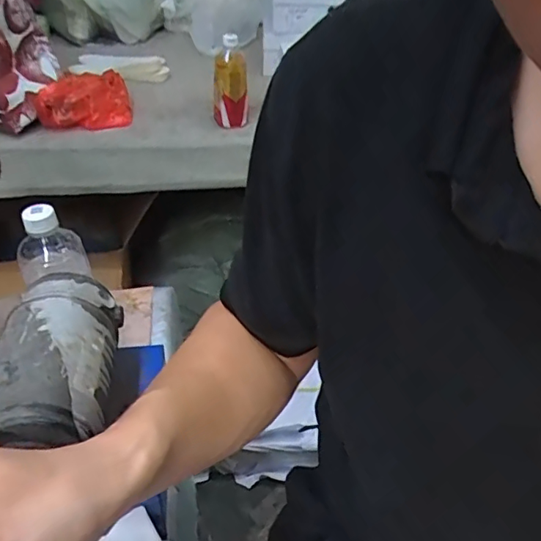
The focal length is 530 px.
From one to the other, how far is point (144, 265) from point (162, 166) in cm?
38.9

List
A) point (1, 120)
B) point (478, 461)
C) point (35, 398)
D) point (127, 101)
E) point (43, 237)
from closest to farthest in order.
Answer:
1. point (478, 461)
2. point (35, 398)
3. point (43, 237)
4. point (1, 120)
5. point (127, 101)

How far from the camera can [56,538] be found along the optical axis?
0.218 m

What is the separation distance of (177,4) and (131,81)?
0.409 metres

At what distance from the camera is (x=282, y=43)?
1.302 m

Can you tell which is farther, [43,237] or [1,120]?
[1,120]

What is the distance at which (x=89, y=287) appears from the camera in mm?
451

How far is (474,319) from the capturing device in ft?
0.815

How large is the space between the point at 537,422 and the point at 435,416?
2.08 inches

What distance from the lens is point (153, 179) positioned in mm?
1118

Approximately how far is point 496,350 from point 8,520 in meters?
0.222

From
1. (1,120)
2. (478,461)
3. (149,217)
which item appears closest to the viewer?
(478,461)

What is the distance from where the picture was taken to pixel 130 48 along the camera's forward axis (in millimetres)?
1498

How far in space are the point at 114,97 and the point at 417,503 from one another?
3.323 ft

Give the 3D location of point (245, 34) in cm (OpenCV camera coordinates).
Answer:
(-7.6, -73.0, 162.8)

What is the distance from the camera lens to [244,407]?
38.1 centimetres

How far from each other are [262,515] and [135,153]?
2.775ft

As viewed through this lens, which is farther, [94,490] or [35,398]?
[35,398]

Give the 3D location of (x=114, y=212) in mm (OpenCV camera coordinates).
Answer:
(-355, -131, 1201)

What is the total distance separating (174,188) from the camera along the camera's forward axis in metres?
1.163

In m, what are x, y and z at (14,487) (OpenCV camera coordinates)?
(-0.105, 0.089, 0.216)

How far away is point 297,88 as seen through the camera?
0.930 feet

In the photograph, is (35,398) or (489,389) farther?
(35,398)
